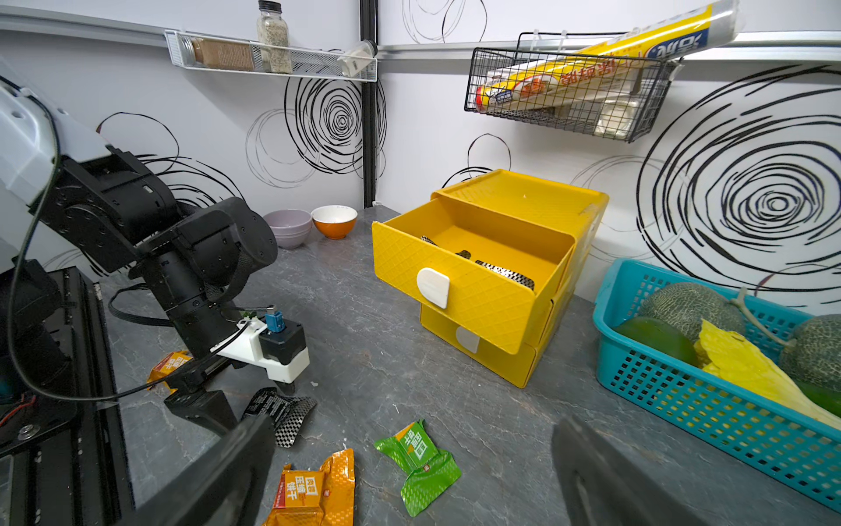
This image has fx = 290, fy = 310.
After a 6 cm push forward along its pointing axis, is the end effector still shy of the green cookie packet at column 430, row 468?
yes
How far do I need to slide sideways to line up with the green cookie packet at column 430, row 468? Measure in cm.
From here, 1.8 cm right.
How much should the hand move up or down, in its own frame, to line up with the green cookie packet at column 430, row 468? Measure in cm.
Move 23.5 cm down.
